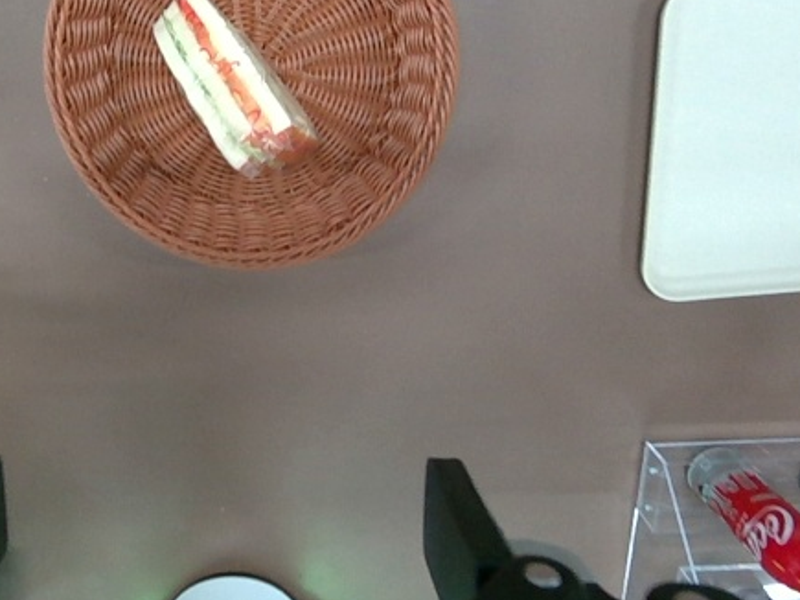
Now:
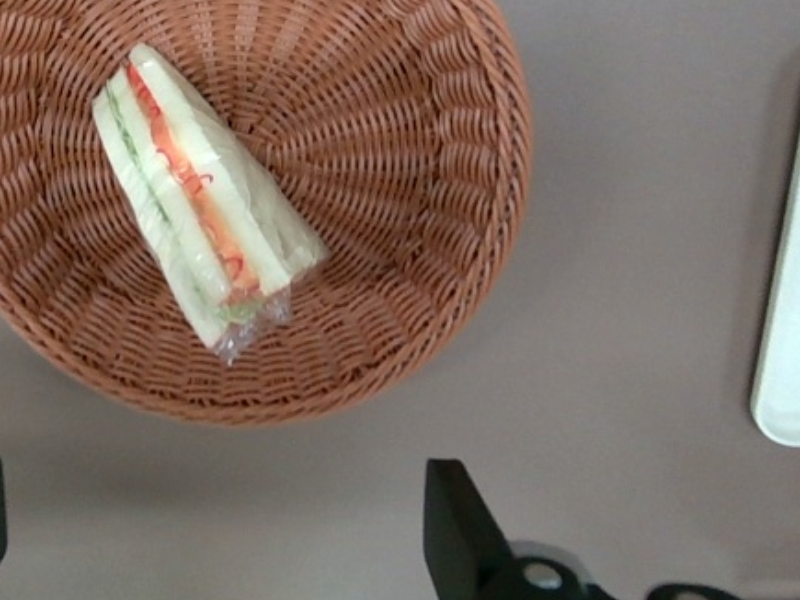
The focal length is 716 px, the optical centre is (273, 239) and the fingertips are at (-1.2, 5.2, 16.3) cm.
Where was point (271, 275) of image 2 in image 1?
[279, 120]
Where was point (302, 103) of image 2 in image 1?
[300, 27]
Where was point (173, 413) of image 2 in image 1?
[205, 256]
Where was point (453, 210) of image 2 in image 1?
[407, 106]
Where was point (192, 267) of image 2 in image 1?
[225, 118]
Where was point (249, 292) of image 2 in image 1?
[264, 133]
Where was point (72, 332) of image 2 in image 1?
[133, 196]
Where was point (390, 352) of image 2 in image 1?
[363, 209]
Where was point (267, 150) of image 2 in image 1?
[275, 62]
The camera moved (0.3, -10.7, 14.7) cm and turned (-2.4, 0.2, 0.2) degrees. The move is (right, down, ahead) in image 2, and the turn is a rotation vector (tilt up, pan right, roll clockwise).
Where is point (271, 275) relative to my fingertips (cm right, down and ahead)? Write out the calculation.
In image 1: (279, 120)
Lens distortion: small
Without the rotation = (279, 120) rotated by (2.4, -0.2, -0.2) degrees = (276, 89)
Parallax in y = 89 - 275 = -186 px
Pixels from centre = 89 - 239 = -150 px
Depth = (focal length × move down - pixels from centre × move ahead) / parallax = (716 × (-10.7) - (-150) × 14.7) / (-186) = (-7661.2 - (-2205)) / (-186) = -5456.2 / (-186) = 29.3 cm
Right of the camera = (x - centre x) × depth / focal length = (271 - 273) × 29.3 / 716 = -0.1 cm
Down from the camera = (y - centre y) × depth / focal length = (275 - 239) × 29.3 / 716 = 1.5 cm
Offset = (right, down, depth) - fingertips = (-0.1, 1.5, 29.3) - (-1.2, 5.2, 16.3) = (1.1, -3.7, 13.0) cm
Is that point where the fingertips would close? no
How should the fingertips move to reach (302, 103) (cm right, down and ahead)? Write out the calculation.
In image 1: (300, 27)
Lens distortion: small
Without the rotation = (300, 27) rotated by (2.4, -0.2, -0.2) degrees = (297, -6)
Parallax in y = -6 - 103 = -109 px
Pixels from centre = -6 - 239 = -245 px
Depth = (focal length × move down - pixels from centre × move ahead) / parallax = (716 × (-10.7) - (-245) × 14.7) / (-109) = (-7661.2 - (-3601.5)) / (-109) = -4059.7 / (-109) = 37.2 cm
Right of the camera = (x - centre x) × depth / focal length = (302 - 273) × 37.2 / 716 = 1.5 cm
Down from the camera = (y - centre y) × depth / focal length = (103 - 239) × 37.2 / 716 = -7.1 cm
Offset = (right, down, depth) - fingertips = (1.5, -7.1, 37.2) - (-1.2, 5.2, 16.3) = (2.7, -12.3, 20.9) cm
Is that point where the fingertips would close? no
